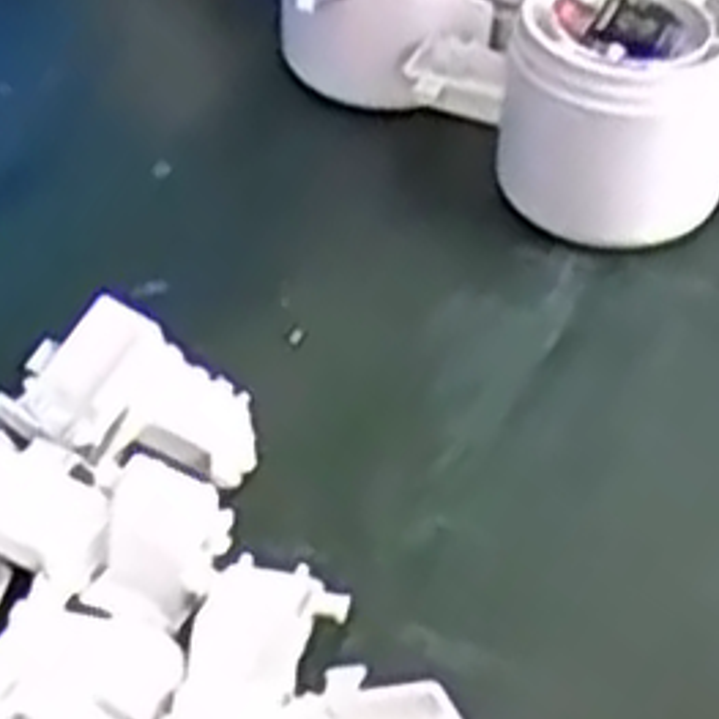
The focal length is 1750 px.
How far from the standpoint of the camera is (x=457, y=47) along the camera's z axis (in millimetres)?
464

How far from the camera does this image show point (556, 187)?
0.437 meters

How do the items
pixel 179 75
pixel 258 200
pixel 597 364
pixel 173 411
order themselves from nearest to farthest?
pixel 173 411 → pixel 597 364 → pixel 258 200 → pixel 179 75

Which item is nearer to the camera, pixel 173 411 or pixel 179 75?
pixel 173 411

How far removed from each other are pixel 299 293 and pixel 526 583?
105 millimetres

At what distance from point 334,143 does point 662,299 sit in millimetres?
105

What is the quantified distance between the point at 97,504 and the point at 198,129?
0.163 meters

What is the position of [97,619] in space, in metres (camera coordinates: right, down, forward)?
(-0.051, 0.050, 0.334)

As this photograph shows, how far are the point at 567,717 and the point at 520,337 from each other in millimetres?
115

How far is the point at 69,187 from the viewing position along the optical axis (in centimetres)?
46.0

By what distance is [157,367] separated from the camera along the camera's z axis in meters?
0.374

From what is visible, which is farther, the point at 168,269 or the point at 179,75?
the point at 179,75

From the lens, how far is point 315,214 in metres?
0.452

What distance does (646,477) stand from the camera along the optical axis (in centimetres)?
37.9

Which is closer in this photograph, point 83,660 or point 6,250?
point 83,660

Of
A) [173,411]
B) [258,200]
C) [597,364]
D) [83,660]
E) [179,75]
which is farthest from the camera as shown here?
[179,75]

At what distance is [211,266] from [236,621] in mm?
120

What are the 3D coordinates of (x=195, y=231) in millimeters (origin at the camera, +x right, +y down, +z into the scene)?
(-41, -32, 441)

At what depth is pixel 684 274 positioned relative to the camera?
437 mm

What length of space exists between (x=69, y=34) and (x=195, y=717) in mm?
257

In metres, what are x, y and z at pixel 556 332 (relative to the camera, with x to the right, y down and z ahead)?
(0.047, -0.006, 0.419)

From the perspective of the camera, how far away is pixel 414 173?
1.549 feet

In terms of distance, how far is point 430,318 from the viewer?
0.426 m
